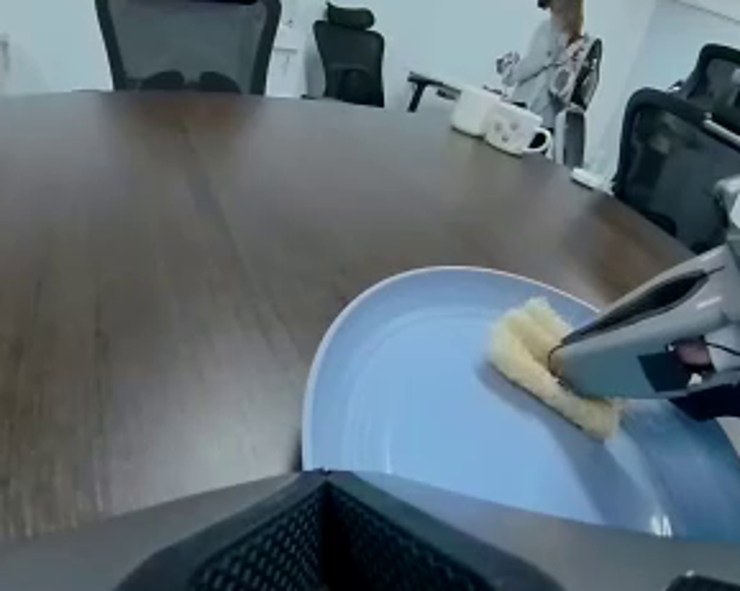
What's the range from the camera to the point at (641, 356)?
=> about 15.5cm
Could you estimate how far the point at (600, 374) is from the camera?
=> about 18.0cm
Give me the range from the camera to the point at (352, 354).
=> about 18.2cm
How far does the point at (293, 318) lie from the point of view of this shot?
=> about 21.9cm
Report the depth value at the point at (495, 106).
=> about 79.3cm
Can you see whether the point at (549, 280) or the point at (623, 93) is farther from the camera?
=> the point at (623, 93)
What's the length of the vector from the point at (495, 106) to the point at (293, 318)?
=> about 78.7cm
Distance, the point at (352, 354) to the point at (549, 280)?
=> about 25.2cm
